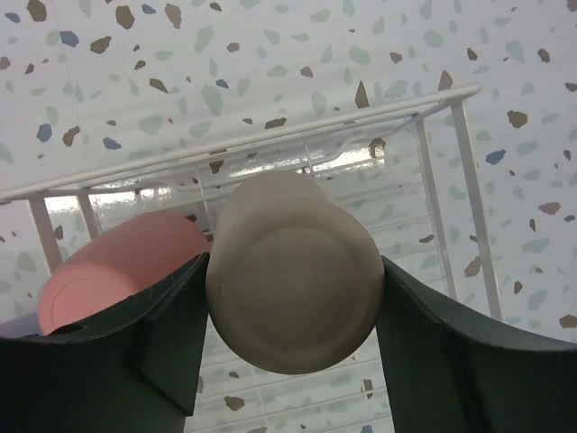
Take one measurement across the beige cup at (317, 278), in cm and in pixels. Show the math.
Physical size ≈ 5.9 cm
Edge pixels: (211, 258), (381, 291)
Size in pixels = √((381 − 211)² + (291 − 258)²) = 173 px
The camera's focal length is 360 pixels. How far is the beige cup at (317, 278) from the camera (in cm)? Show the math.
Depth = focal length × physical size ÷ size in pixels = 360 × 5.9 ÷ 173 = 12.3 cm
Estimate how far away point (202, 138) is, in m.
0.31
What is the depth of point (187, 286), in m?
0.11
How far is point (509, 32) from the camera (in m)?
0.31
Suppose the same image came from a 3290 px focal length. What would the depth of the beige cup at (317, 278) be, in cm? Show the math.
Depth = focal length × physical size ÷ size in pixels = 3290 × 5.9 ÷ 173 = 112.2 cm
